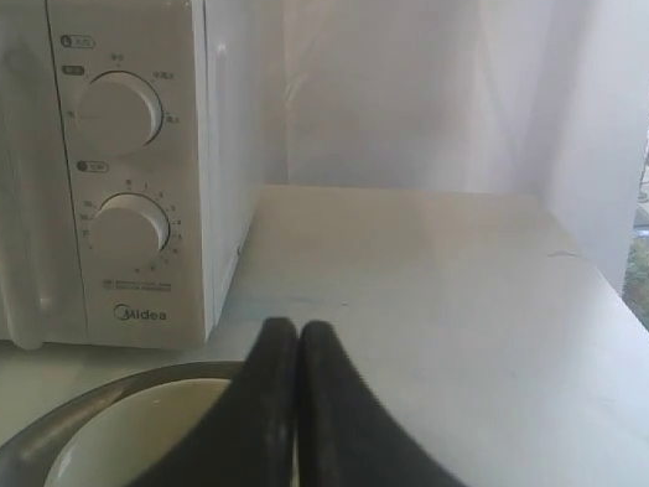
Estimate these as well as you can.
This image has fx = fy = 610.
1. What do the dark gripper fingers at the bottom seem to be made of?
They seem to be made of dark plastic or rubber.
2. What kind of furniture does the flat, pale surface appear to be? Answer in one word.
Table
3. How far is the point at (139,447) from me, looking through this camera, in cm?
33.6 centimeters.
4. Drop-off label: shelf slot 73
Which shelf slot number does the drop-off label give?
Slot 73
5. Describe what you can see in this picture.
A white Midea microwave with two round dials stands at the left on a pale, flat surface. In front of it is a round, pale object with a dark rim, partly hidden by the dark gripper fingers. Behind the surface is a whitish backdrop, with a bit of greenery visible at the right edge.
